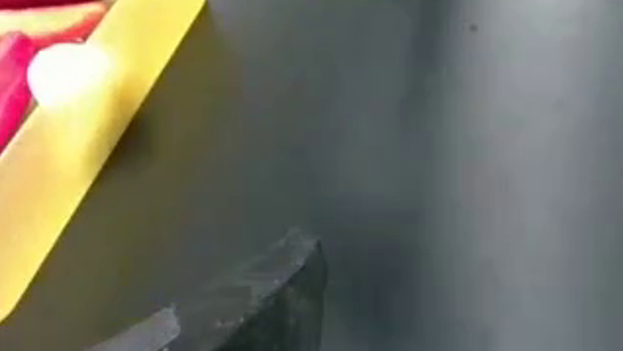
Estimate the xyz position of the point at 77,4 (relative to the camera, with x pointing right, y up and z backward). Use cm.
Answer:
(-13.2, 9.9, -39.3)

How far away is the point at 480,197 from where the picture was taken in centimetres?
31.3

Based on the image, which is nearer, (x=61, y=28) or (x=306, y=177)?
(x=306, y=177)

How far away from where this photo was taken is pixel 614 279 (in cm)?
28.0

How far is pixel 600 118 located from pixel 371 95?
0.130 m

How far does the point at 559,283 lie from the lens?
28.2 centimetres

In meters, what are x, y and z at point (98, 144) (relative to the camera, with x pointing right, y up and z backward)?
(-0.101, 0.016, -0.336)

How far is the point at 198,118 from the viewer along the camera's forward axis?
1.184 ft

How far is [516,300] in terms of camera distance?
28.0 cm

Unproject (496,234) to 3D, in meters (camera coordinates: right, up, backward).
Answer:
(0.090, -0.029, -0.301)

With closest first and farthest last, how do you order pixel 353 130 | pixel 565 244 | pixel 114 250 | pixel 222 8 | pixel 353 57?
pixel 565 244, pixel 114 250, pixel 353 130, pixel 353 57, pixel 222 8

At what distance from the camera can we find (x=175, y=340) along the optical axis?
0.072 meters

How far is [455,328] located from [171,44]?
22.9 cm

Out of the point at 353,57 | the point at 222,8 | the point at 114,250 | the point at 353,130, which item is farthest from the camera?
the point at 222,8

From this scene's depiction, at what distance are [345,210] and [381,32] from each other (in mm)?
128

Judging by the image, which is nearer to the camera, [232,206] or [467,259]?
[467,259]

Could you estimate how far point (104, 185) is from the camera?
0.342m

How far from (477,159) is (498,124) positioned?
1.11 inches

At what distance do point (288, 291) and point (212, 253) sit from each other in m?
0.230

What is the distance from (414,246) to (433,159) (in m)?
0.052

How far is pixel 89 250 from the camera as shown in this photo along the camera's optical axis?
32.2cm

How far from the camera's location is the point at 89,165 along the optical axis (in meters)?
0.334
